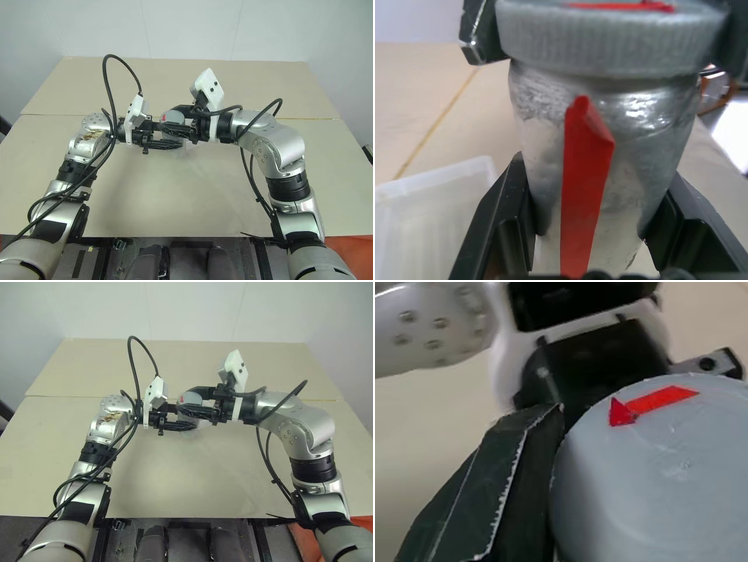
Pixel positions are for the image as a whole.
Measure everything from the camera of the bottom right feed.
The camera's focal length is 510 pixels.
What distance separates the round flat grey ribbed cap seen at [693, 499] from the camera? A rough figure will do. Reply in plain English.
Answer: Roughly 0.08 metres.
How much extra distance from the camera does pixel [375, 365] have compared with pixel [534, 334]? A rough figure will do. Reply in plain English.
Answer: Around 0.08 metres, I think.
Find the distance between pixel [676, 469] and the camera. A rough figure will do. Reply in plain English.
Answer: Depth: 0.08 metres.
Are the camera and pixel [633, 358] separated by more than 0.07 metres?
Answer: Yep.
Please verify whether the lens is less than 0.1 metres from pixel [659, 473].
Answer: Yep.
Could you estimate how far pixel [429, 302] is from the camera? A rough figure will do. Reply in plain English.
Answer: Somewhere near 0.21 metres.
